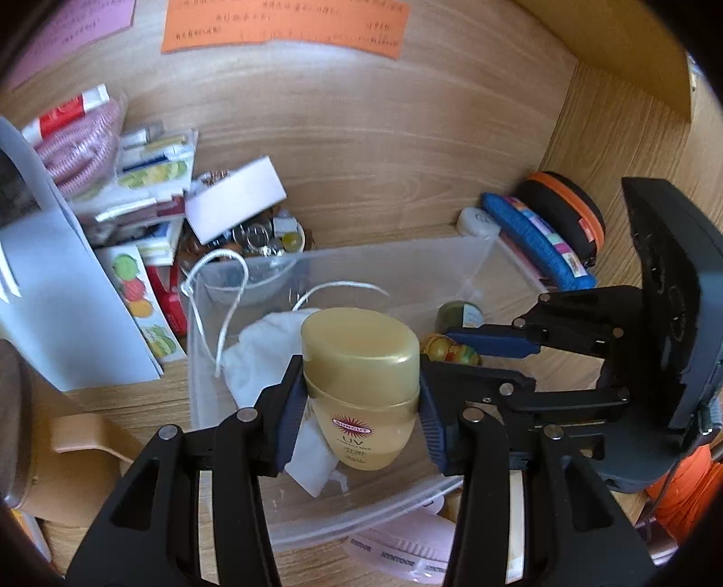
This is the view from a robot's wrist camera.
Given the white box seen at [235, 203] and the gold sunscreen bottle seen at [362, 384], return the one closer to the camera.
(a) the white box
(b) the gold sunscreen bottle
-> (b)
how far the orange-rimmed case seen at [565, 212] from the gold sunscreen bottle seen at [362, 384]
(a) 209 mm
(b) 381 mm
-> (b)
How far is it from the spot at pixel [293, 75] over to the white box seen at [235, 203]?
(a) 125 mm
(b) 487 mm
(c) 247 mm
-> (a)
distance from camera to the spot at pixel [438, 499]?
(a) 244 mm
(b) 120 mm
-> (b)
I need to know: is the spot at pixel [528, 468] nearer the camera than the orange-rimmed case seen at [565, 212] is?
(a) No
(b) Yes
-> (b)
